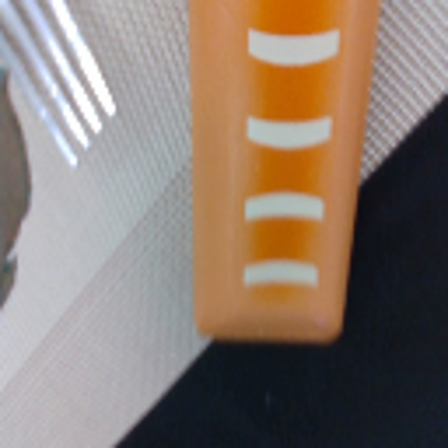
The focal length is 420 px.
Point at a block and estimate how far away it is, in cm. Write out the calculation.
Location: (281, 166)
Edge pixels: (194, 171), (358, 171)
Size in the image = 358 − 194 = 164 px
Real size ≈ 4.6 cm
Distance from the camera = focal length × real size / size in the image = 420 × 4.6 / 164 = 11.8 cm
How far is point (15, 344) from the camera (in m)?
0.177
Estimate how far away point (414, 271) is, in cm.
15.3
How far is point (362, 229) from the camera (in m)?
0.151
